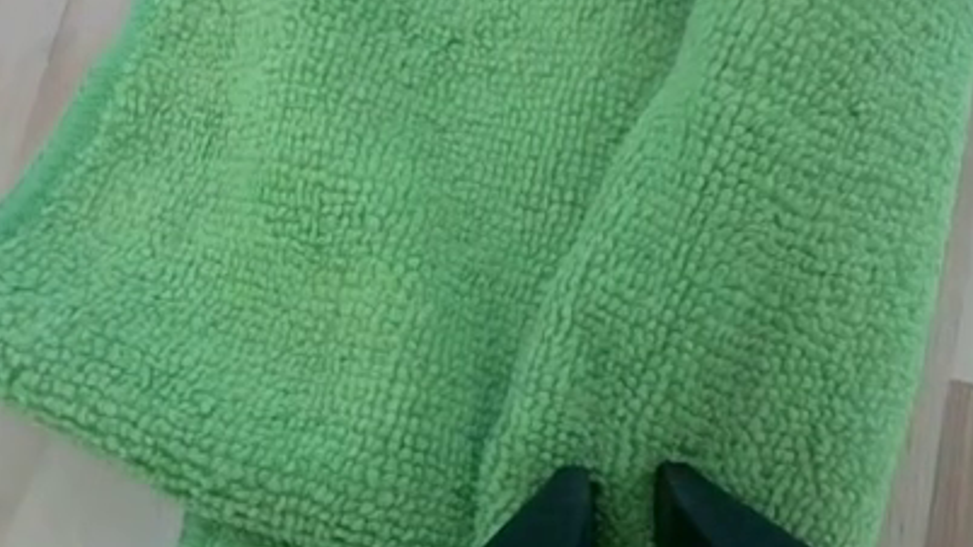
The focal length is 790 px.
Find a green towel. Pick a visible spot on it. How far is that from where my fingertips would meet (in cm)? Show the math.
Where the fingertips would meet: pixel (617, 503), depth ≈ 11.0 cm
Green towel: pixel (369, 238), depth ≈ 11.6 cm
Ahead = object depth - fingertip depth = 11.6 - 11.0 = 0.6 cm
Right of the fingertips ≈ -3.6 cm
Down from the fingertips ≈ -3.8 cm
Straight-line distance = sqrt(ahead^2 + right^2 + down^2) = sqrt(0.6^2 + (-3.6)^2 + (-3.8)^2) = 5.3 cm
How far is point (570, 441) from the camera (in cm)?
10.4
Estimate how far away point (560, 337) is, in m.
0.106
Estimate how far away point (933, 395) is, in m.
0.118
